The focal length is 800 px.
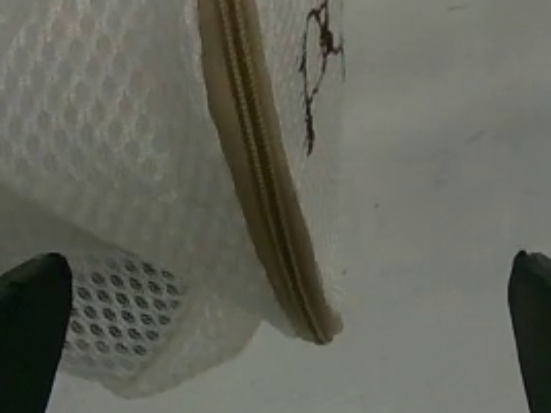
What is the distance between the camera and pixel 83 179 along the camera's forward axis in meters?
0.16

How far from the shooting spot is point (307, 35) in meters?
0.19

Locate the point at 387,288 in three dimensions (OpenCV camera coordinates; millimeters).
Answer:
(47, 34, 338)

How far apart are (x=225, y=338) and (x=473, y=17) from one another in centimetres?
19.7

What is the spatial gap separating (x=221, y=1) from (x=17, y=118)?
4.6 centimetres

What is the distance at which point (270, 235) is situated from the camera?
0.541ft

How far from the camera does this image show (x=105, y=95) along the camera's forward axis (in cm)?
15.4

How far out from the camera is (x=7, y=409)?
0.12 metres

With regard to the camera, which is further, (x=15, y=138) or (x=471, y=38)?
(x=471, y=38)

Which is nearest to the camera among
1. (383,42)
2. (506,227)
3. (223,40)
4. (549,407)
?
(549,407)

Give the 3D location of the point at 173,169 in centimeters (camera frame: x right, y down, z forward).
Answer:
(-2.0, -0.7, 15.8)

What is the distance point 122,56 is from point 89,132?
0.02m

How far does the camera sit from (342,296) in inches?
12.88

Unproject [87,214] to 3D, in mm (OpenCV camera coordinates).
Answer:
(-37, 1, 165)

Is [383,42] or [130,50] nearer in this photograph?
[130,50]

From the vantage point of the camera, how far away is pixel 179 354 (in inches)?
8.51

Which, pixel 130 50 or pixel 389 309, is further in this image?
pixel 389 309

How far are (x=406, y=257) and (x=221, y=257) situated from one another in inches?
7.22

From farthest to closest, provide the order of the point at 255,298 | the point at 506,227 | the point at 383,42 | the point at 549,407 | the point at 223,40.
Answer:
1. the point at 506,227
2. the point at 383,42
3. the point at 255,298
4. the point at 223,40
5. the point at 549,407

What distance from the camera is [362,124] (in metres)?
0.32

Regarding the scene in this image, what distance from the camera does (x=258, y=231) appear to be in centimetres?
16.4

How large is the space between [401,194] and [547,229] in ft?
0.31

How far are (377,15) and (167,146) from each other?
0.605 ft
